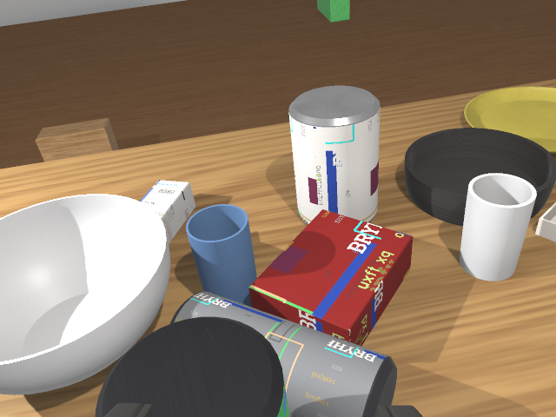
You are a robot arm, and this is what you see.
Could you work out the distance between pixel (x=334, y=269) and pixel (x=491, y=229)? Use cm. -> 11.3 centimeters
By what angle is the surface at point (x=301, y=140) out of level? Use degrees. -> 90°
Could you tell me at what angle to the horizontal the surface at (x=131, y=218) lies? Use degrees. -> 80°
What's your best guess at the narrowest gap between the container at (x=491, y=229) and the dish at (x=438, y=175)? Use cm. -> 1.8 centimeters
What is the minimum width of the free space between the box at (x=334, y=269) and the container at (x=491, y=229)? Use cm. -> 3.9 centimeters
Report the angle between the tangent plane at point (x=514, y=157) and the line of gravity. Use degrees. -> 10°
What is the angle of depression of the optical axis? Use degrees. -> 35°
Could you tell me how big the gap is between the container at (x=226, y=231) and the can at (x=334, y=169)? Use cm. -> 7.8 centimeters
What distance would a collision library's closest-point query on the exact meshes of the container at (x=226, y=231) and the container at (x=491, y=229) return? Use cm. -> 15.8 centimeters
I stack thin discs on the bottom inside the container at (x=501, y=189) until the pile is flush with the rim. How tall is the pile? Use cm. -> 6.4 centimeters
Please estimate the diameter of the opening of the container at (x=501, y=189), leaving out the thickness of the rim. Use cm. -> 3.8 centimeters
